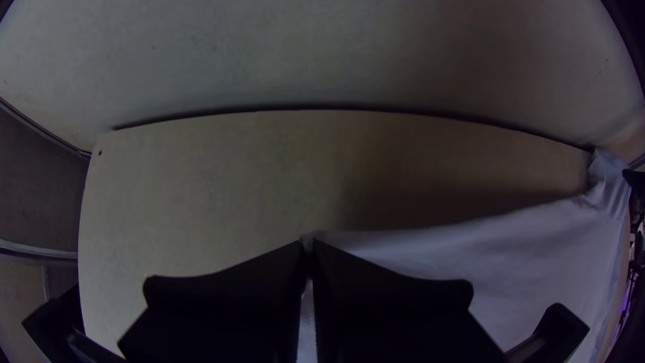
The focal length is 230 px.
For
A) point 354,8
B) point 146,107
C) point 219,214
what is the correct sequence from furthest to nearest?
point 146,107 > point 219,214 > point 354,8

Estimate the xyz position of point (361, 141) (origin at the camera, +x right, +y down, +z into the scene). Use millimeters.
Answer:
(43, -34, 182)

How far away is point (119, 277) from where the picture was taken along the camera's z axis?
16.3 cm

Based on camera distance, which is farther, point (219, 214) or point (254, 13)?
point (219, 214)

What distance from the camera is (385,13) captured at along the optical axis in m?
0.110

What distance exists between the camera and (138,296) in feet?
0.513

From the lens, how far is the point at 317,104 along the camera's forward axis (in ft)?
0.700

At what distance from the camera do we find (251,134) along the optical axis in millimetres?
188

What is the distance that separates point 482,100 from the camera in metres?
0.172

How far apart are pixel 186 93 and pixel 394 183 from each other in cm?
20.5

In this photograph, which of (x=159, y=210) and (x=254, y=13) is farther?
(x=159, y=210)

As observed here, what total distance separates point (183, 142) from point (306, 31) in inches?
5.65

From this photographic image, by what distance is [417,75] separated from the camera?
16.2 cm

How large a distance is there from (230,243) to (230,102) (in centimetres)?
13.3

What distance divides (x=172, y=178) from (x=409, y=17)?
22.5cm

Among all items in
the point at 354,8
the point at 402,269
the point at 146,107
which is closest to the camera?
the point at 354,8

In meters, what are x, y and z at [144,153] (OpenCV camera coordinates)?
(-0.167, -0.031, 0.194)

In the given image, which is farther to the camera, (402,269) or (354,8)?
(402,269)

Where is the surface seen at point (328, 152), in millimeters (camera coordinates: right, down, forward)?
(16, -25, 180)

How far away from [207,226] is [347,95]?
6.43 inches

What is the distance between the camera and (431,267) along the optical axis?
0.476 ft

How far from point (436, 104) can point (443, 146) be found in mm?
50

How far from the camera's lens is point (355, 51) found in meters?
0.147
